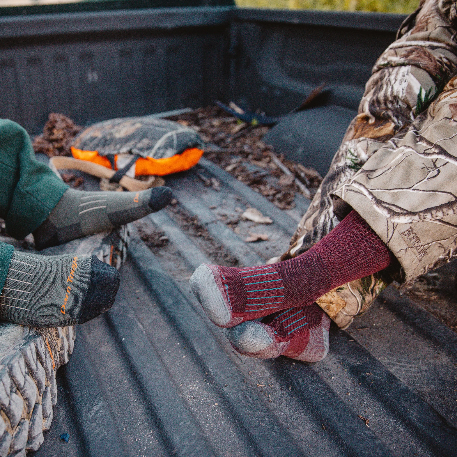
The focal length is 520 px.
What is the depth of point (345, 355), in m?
0.899
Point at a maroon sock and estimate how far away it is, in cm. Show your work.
Pixel: (290, 276)
Edge pixels: (203, 305), (385, 245)
Apparent size = √((385 − 203)² + (305 − 245)²) = 192 px
Physical size ≈ 30.4 cm
Depth = focal length × physical size ÷ apparent size = 520 × 30.4 ÷ 192 = 82.3 cm
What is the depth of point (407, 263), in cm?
78.8
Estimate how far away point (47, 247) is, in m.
0.984
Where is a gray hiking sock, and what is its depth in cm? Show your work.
Pixel: (97, 213)
Edge pixels: (33, 232), (172, 192)
Apparent size = √((172 − 33)² + (232 − 192)²) = 145 px
Physical size ≈ 27.4 cm
Depth = focal length × physical size ÷ apparent size = 520 × 27.4 ÷ 145 = 98.3 cm
